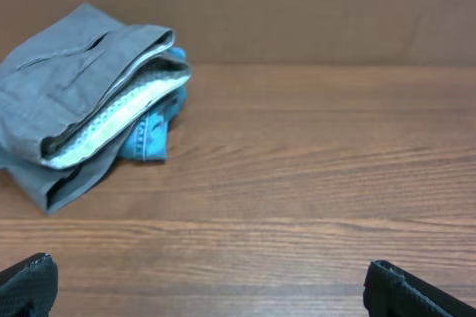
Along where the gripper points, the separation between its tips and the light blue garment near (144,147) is 27.6 cm.
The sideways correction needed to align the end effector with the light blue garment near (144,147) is 8.0 cm left.
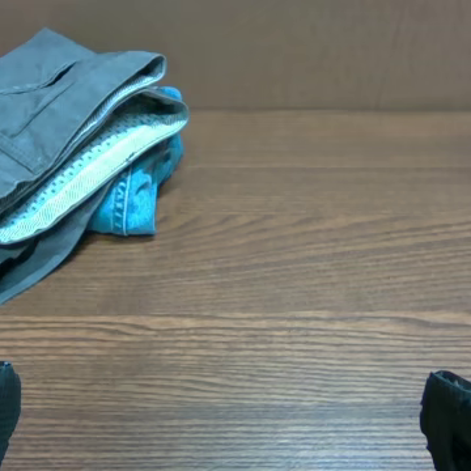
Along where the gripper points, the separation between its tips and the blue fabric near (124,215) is 26.3 cm.
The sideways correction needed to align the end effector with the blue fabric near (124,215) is 8.5 cm left.
